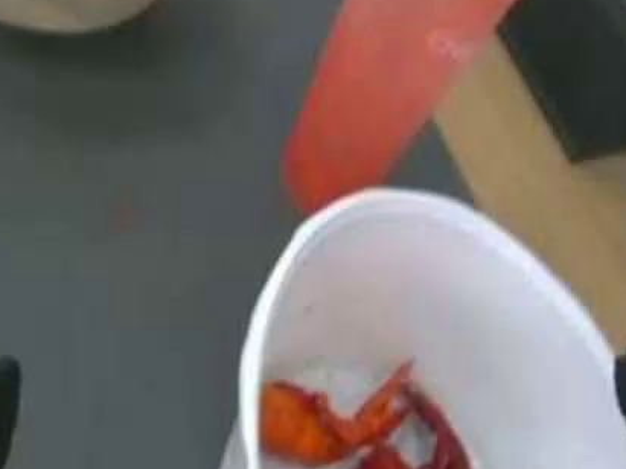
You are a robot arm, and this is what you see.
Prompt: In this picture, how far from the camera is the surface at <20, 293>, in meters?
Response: 0.34 m.

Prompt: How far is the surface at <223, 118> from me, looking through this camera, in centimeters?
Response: 47 cm.

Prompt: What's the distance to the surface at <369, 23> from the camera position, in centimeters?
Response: 38 cm.

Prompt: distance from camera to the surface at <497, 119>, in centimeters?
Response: 64 cm.

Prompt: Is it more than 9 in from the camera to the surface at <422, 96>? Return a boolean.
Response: True

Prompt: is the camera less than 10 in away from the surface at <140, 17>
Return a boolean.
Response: False

